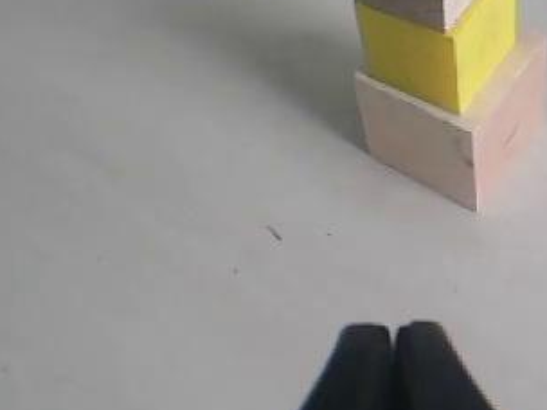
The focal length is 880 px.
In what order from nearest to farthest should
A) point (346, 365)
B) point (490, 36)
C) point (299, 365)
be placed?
1. point (346, 365)
2. point (490, 36)
3. point (299, 365)

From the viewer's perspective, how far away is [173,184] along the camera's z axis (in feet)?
1.882

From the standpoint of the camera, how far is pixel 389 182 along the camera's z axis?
538 millimetres

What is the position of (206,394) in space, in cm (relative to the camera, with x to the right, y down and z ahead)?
(-3.5, 10.1, 49.2)

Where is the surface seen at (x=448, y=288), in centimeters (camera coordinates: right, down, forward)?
(9.8, 4.7, 49.1)

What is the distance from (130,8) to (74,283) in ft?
0.745

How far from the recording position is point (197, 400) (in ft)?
1.615

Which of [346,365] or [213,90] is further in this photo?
[213,90]

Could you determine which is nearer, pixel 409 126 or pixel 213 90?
pixel 409 126

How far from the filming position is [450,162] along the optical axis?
1.597 ft

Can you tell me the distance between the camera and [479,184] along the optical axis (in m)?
0.491

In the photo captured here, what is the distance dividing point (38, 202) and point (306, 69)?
19.3 centimetres

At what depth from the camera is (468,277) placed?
19.37 inches

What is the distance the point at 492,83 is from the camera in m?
0.461

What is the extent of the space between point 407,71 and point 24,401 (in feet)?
0.904

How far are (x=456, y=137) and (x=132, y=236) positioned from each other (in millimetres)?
213

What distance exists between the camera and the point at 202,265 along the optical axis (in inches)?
21.11

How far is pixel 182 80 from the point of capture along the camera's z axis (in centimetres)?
62.0

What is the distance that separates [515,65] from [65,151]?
305 millimetres

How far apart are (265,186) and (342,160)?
0.051 metres

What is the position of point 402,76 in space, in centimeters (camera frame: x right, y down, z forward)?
(6.8, -6.8, 46.2)

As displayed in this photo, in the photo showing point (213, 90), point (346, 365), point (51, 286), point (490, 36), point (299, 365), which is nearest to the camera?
point (346, 365)
